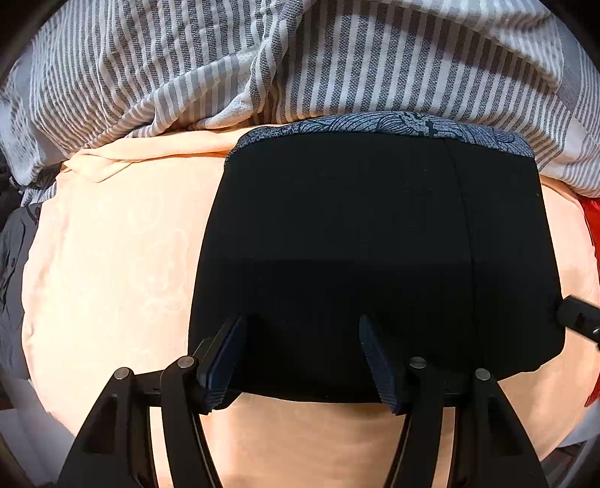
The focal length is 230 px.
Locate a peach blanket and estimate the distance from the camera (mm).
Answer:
[112, 263], 193 mm

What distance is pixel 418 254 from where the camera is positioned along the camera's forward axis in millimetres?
115

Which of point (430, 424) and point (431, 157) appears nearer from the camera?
point (430, 424)

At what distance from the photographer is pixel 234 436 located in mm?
143

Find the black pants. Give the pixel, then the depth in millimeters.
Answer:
(375,225), 124 millimeters

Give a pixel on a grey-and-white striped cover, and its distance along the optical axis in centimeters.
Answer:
(338, 55), 15.0 centimeters

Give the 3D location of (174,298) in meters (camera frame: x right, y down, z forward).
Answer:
(-0.113, 0.048, 0.184)

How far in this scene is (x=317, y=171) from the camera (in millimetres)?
141

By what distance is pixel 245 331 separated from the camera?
108 millimetres

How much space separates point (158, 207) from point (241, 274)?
156 millimetres

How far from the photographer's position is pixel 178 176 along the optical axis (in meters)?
0.23

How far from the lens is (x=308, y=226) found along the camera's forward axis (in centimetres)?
13.1

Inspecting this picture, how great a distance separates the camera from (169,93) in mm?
173

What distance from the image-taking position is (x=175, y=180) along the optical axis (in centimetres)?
22.4

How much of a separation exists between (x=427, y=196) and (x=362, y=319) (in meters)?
0.08

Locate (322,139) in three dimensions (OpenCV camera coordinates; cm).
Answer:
(1.6, -7.2, 15.0)

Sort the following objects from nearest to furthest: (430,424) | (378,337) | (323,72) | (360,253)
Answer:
(430,424) → (378,337) → (360,253) → (323,72)

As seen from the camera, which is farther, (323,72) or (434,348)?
(323,72)

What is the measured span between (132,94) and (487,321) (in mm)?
365

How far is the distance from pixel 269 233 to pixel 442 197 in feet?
0.35

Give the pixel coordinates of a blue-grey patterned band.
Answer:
[394,125]
